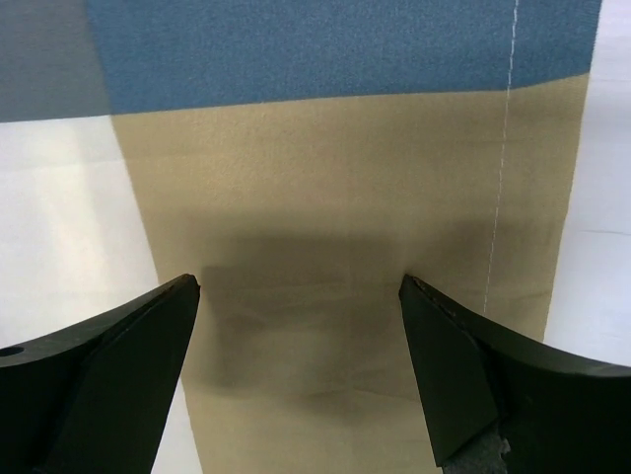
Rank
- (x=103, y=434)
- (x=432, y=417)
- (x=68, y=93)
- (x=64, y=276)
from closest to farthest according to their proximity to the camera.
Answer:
(x=103, y=434) < (x=432, y=417) < (x=68, y=93) < (x=64, y=276)

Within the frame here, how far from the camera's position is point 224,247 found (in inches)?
5.96

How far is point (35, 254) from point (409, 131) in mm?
161

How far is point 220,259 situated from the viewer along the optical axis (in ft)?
0.504

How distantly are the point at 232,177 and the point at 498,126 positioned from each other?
9.2 cm

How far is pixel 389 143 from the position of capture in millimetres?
129

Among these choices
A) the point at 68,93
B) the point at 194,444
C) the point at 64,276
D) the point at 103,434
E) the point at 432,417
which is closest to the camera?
the point at 103,434

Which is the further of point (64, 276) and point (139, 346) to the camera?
point (64, 276)

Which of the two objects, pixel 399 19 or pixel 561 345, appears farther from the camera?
pixel 561 345

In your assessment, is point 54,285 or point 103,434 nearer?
point 103,434

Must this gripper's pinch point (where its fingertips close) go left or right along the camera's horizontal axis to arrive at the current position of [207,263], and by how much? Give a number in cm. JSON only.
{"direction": "left", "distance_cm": 3.7}

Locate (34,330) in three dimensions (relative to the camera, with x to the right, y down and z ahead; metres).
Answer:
(-0.133, 0.041, 0.180)

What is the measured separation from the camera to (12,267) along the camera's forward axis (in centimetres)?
16.9

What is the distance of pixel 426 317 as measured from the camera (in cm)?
12.1

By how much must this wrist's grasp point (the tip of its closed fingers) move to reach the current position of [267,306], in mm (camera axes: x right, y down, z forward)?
(-13, 10, 9)

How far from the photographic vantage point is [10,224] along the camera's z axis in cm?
16.1

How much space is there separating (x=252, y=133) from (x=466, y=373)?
0.326 feet

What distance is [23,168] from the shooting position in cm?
15.0

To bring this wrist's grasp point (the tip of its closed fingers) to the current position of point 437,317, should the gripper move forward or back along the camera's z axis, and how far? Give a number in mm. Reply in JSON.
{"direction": "back", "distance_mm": 39}

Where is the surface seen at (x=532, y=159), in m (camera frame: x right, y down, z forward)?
(0.071, -0.027, 0.125)

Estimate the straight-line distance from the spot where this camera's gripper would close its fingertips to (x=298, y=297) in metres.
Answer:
0.008

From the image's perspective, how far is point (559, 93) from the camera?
0.117 meters

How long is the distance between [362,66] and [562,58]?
59 millimetres

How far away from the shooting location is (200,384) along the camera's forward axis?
17.9 cm

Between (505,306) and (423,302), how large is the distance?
42 mm

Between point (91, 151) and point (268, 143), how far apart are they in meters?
0.069

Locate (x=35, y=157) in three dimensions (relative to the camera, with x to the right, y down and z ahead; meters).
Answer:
(-0.109, -0.033, 0.148)
